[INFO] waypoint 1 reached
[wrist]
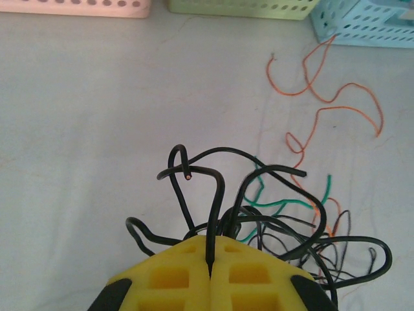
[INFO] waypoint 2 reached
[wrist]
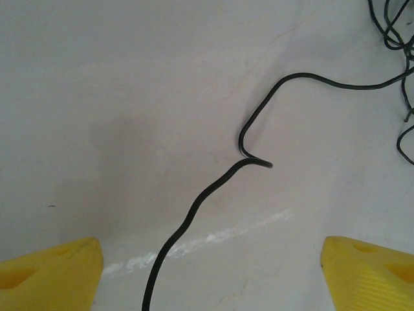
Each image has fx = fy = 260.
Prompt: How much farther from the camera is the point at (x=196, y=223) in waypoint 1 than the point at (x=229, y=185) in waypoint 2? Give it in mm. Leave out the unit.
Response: 97

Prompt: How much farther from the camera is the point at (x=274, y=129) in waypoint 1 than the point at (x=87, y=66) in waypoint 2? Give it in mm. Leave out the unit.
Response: 175

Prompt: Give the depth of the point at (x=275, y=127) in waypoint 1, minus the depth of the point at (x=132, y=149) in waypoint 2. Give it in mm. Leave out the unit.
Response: 167

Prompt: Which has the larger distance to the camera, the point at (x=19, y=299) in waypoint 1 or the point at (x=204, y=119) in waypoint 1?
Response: point at (x=204, y=119) in waypoint 1

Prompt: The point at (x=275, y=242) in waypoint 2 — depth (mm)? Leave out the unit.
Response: 158

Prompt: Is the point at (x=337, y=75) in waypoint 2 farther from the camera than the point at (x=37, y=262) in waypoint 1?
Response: No.

